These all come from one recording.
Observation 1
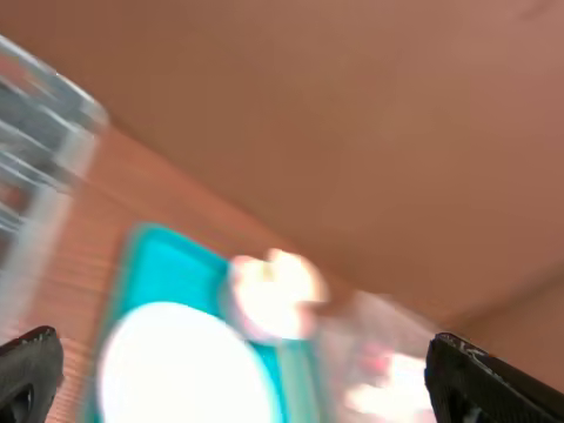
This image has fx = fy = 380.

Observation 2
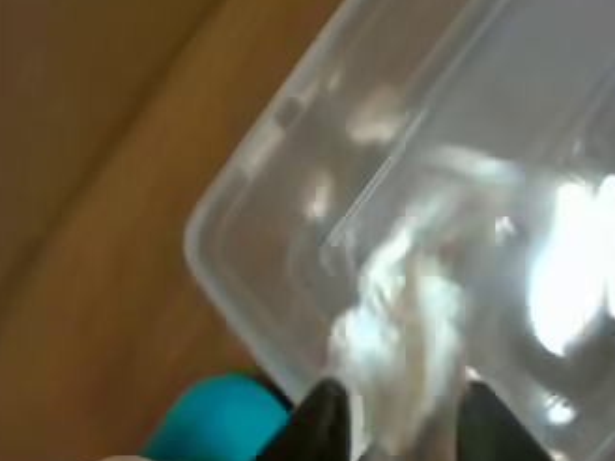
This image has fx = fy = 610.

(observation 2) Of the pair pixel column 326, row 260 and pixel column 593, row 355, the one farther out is pixel column 326, row 260.
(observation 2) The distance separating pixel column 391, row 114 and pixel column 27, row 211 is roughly 28.1 cm.
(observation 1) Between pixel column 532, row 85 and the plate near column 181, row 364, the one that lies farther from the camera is pixel column 532, row 85.
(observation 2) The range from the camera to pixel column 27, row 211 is 46.6 cm.
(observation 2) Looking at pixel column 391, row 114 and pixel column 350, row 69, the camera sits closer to pixel column 350, row 69.
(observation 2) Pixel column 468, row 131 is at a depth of 32.7 cm.
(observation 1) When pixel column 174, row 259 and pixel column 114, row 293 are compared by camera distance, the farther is pixel column 174, row 259.
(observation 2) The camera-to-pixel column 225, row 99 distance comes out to 42.5 cm.
